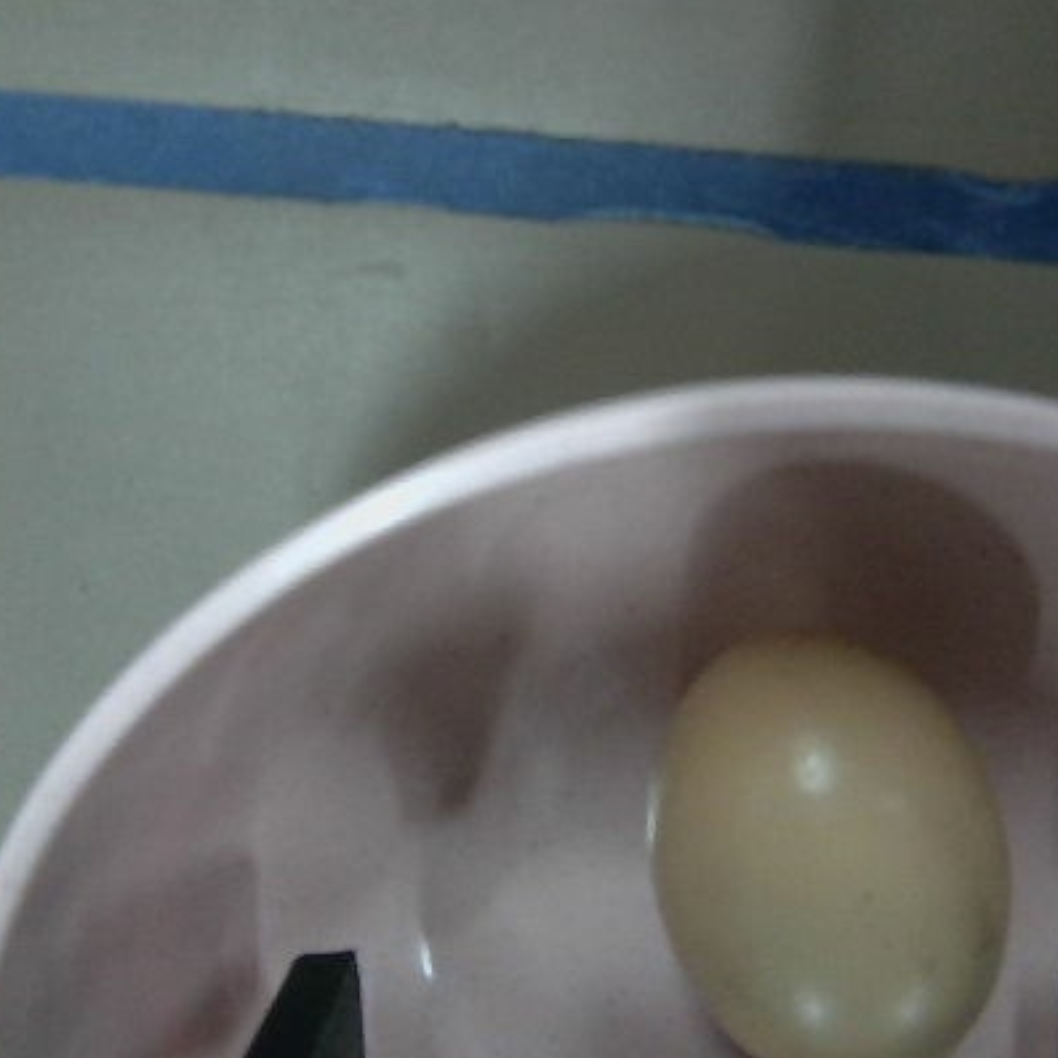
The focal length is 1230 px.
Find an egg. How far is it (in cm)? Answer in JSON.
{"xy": [830, 864], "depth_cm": 13.9}
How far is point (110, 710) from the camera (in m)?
0.14
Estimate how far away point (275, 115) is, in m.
0.15
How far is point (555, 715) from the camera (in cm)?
16.3
